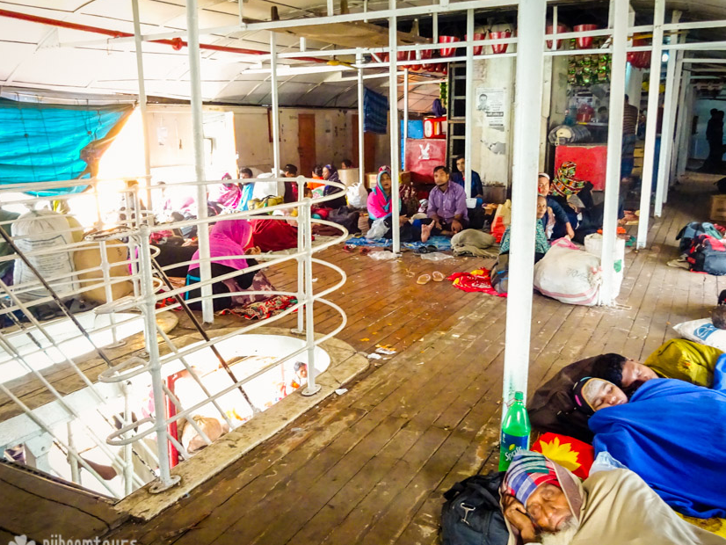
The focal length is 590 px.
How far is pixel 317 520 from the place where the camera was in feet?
8.59

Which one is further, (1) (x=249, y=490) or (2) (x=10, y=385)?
(2) (x=10, y=385)

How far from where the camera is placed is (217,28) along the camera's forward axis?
683 centimetres

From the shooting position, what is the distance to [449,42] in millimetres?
8844

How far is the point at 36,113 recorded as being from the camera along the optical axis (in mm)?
8708

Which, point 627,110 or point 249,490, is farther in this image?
point 627,110

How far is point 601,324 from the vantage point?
516 cm

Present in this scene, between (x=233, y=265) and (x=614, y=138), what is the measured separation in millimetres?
3814

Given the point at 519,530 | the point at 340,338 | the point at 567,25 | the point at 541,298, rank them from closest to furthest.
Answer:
the point at 519,530, the point at 340,338, the point at 541,298, the point at 567,25

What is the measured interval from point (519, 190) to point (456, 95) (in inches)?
376

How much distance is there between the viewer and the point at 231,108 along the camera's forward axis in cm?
1300

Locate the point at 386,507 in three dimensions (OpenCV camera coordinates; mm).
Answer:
(108, 1088, 2708)

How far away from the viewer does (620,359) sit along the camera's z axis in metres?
3.38

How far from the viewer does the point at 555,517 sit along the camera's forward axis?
2.23m

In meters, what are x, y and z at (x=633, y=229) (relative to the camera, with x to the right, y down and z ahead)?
(4.61, -0.73, 9.99)

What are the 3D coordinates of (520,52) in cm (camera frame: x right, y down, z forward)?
(74, -104, 277)

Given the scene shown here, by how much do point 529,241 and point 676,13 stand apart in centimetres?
992

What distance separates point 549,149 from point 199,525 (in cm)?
934

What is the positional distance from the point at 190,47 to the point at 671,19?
33.3 ft

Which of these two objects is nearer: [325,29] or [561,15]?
[325,29]

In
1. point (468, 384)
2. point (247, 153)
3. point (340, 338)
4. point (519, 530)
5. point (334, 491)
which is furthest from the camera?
point (247, 153)

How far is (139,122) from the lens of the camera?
1090 cm

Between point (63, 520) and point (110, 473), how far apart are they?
209 inches
